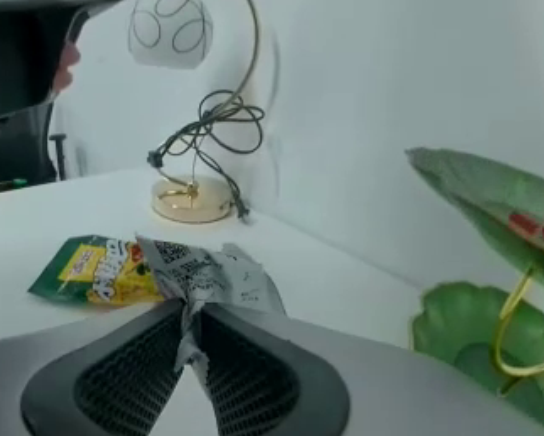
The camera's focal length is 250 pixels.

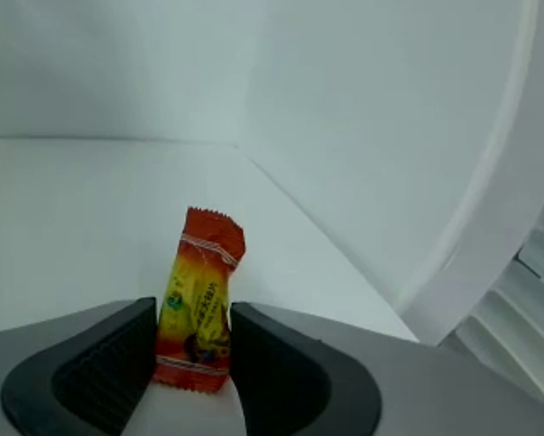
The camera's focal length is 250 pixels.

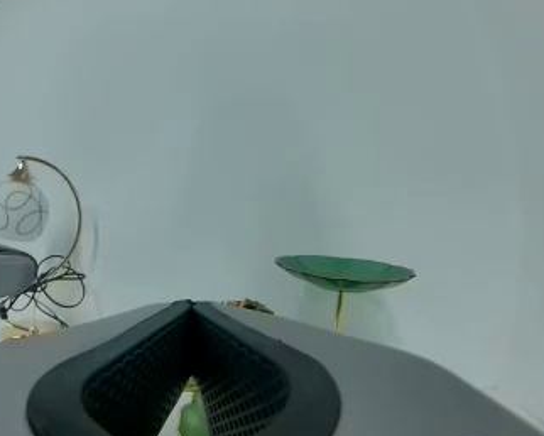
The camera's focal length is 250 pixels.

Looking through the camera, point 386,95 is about 465 mm away.
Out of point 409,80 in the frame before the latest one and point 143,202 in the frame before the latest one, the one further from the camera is point 143,202 in the frame before the latest one.
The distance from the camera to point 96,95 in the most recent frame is 474 mm.
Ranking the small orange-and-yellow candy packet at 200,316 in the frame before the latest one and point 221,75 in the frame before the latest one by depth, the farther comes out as point 221,75 in the frame before the latest one.
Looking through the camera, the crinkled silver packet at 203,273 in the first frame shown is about 115 mm away.
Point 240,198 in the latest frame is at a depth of 466 mm.
